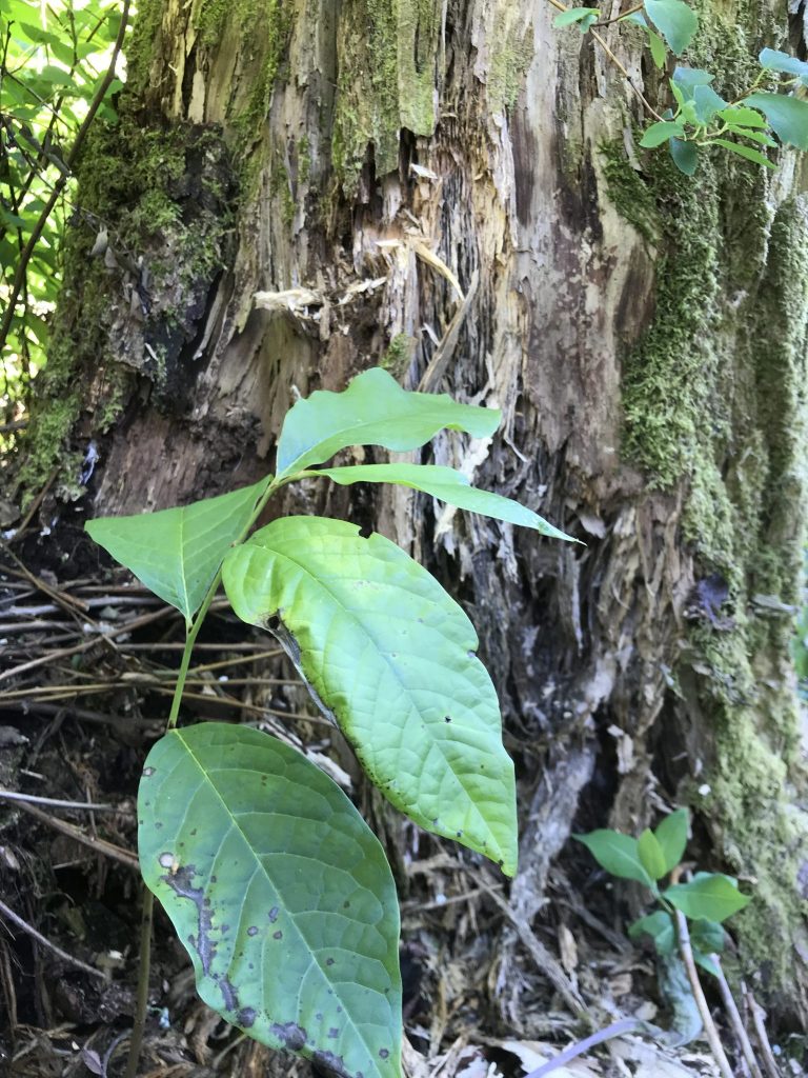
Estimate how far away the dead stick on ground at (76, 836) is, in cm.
42.2
